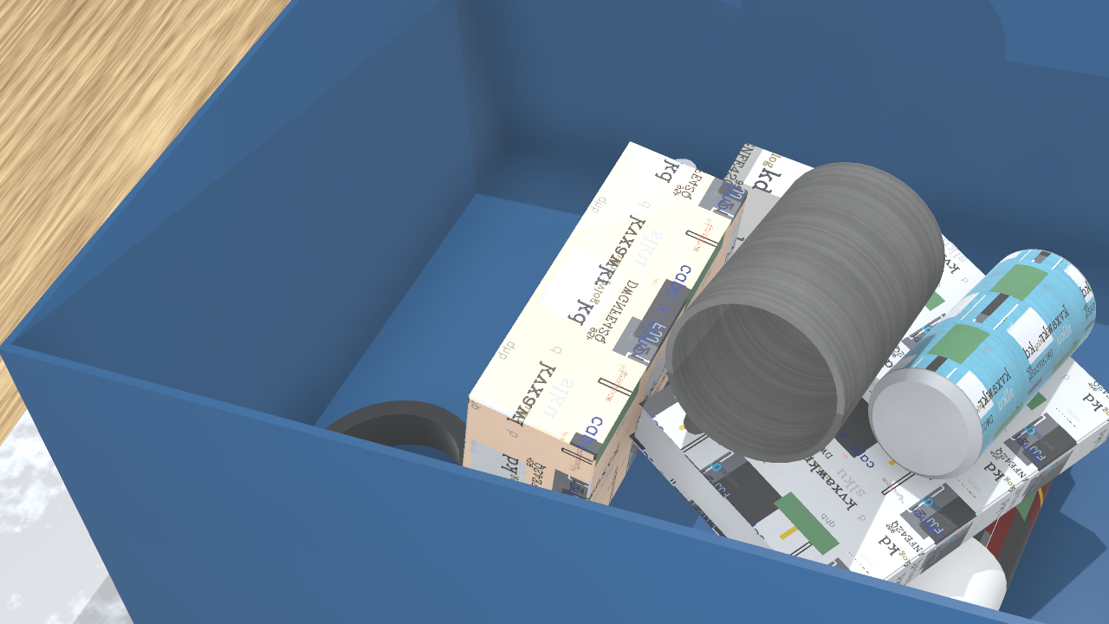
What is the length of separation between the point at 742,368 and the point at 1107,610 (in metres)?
0.22

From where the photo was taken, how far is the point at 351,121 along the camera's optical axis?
1137mm

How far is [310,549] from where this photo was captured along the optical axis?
92.7 cm

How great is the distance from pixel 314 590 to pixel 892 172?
41.9 cm

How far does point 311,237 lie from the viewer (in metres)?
1.13

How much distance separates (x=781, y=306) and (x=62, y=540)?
0.48 m

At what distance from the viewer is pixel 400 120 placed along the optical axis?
46.57 inches

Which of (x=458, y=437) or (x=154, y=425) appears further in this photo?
(x=458, y=437)

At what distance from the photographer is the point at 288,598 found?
0.97m

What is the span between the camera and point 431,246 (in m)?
1.24

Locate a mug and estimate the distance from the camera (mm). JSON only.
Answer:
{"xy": [826, 282], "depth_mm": 856}

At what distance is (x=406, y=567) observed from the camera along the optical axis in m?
0.90

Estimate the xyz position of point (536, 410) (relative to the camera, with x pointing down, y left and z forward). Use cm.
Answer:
(4.1, 0.7, 91.9)

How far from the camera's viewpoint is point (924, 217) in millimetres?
914

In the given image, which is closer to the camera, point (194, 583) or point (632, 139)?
point (194, 583)

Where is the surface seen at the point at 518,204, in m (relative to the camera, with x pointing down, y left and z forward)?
(-0.063, 0.021, 1.267)

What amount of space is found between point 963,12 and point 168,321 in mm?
418

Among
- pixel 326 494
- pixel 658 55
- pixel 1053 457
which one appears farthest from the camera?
pixel 658 55
